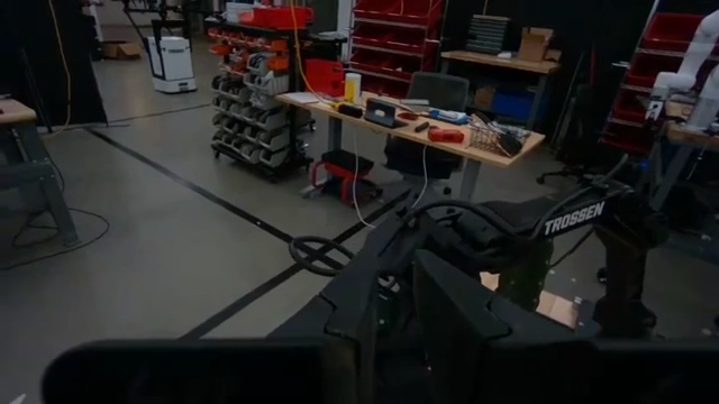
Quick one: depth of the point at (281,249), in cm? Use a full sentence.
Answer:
The point at (281,249) is at a depth of 246.5 cm.
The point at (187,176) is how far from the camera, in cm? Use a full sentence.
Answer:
The point at (187,176) has a depth from the camera of 327.6 cm.
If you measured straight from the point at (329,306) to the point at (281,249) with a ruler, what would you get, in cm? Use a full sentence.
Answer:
A string stretched from the point at (329,306) to the point at (281,249) would measure 247.1 cm.
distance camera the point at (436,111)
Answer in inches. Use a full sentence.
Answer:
The point at (436,111) is at a depth of 103.8 in.
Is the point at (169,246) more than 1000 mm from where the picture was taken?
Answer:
Yes.
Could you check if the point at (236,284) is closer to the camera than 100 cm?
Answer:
No.
